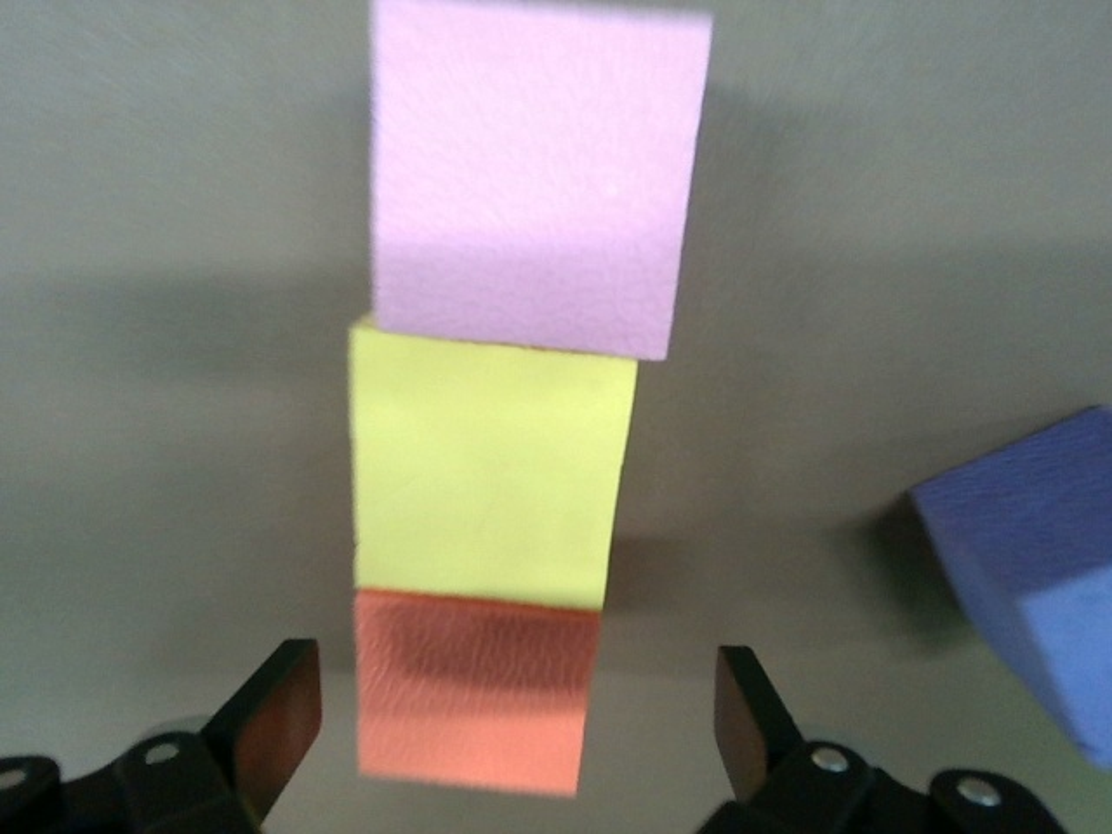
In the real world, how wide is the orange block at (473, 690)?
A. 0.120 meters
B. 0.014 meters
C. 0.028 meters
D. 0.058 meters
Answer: D. 0.058 meters
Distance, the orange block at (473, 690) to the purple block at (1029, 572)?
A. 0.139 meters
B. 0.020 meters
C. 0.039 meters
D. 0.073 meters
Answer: A. 0.139 meters
